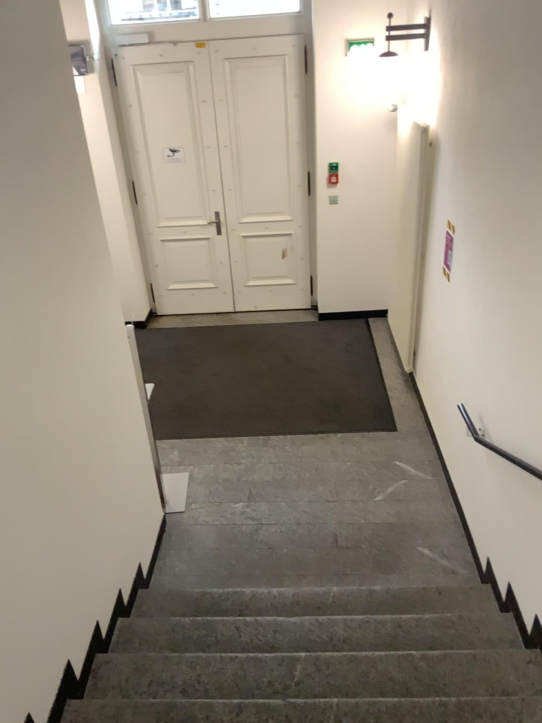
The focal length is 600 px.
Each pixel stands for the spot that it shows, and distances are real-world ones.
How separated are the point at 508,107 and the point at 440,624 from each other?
2.43 m

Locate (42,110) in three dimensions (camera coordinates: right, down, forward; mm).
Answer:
(-838, -896, 2209)

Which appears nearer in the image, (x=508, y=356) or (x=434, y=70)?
(x=508, y=356)

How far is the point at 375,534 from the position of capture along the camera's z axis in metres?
3.77

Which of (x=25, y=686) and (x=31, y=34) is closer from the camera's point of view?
(x=25, y=686)

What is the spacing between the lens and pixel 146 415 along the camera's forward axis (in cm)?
366

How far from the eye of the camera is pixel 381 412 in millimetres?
4902

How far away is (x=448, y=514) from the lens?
3887mm

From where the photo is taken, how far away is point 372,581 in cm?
333

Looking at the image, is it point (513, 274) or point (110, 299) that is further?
point (110, 299)

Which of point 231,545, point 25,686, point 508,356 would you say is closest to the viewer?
point 25,686

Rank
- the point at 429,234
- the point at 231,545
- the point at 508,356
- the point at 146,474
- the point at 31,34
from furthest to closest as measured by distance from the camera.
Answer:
1. the point at 429,234
2. the point at 231,545
3. the point at 146,474
4. the point at 508,356
5. the point at 31,34

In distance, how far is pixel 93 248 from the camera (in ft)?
8.79

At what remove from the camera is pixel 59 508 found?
2242 mm

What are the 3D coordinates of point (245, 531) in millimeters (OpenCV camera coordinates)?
(-156, 1145, 3875)

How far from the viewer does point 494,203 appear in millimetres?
2992

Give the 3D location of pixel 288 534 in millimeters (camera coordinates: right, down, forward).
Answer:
(116, 1148, 3824)

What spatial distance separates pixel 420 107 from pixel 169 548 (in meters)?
3.60

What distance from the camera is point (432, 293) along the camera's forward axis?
4598mm

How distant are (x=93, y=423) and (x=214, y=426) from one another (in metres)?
2.30

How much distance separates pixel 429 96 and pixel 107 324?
9.83ft

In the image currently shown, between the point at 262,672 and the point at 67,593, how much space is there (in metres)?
0.88

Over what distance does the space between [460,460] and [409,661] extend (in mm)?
1405
